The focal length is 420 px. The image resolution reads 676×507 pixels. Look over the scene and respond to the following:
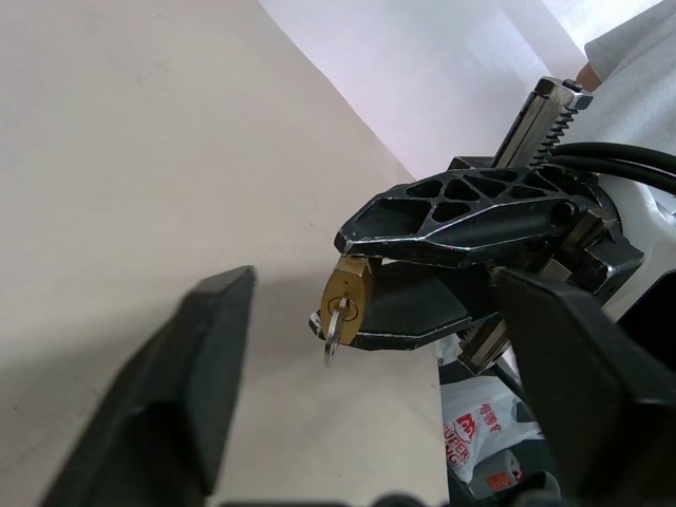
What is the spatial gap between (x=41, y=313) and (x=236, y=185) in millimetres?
162

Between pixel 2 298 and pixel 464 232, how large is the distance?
161 millimetres

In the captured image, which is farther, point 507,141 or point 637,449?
point 507,141

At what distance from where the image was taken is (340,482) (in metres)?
0.215

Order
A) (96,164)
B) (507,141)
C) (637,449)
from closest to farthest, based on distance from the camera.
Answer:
(637,449), (507,141), (96,164)

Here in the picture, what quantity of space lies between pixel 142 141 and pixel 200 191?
0.145ft

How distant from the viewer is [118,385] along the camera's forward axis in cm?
6.6

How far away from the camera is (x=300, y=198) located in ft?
1.168

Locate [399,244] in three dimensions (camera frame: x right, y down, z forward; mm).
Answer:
(14, -2, 96)

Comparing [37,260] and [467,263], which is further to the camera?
[37,260]

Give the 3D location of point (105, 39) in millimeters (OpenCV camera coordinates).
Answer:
(-153, -142, 271)

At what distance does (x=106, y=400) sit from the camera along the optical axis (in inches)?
2.49

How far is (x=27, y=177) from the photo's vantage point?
7.15 inches

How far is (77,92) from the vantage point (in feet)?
0.755

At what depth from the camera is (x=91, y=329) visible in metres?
0.166

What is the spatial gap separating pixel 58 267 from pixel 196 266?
69mm

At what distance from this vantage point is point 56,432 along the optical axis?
13.7 centimetres

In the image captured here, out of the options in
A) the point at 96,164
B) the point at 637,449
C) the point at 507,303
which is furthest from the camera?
the point at 96,164

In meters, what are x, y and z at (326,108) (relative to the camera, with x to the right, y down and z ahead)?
(-0.014, -0.196, 0.553)

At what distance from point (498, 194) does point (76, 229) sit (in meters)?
0.178

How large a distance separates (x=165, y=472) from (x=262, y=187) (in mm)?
272

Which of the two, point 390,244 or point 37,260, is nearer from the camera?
point 390,244

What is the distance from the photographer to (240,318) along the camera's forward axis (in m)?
0.094
